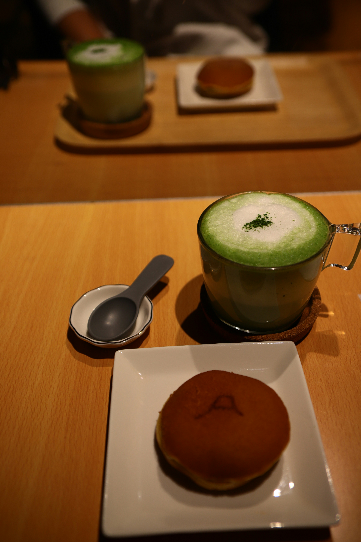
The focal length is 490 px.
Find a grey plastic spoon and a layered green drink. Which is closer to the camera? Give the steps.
Grey plastic spoon: pixel (126, 303), depth ≈ 40.1 cm
Layered green drink: pixel (261, 258), depth ≈ 32.8 cm
Comparison: 32.8 < 40.1
Answer: layered green drink
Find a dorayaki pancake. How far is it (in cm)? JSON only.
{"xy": [223, 429], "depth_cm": 29.7}
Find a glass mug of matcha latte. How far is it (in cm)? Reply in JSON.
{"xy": [109, 79], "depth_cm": 64.5}
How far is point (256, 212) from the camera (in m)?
0.36
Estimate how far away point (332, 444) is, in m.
0.32
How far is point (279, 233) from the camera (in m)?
0.34
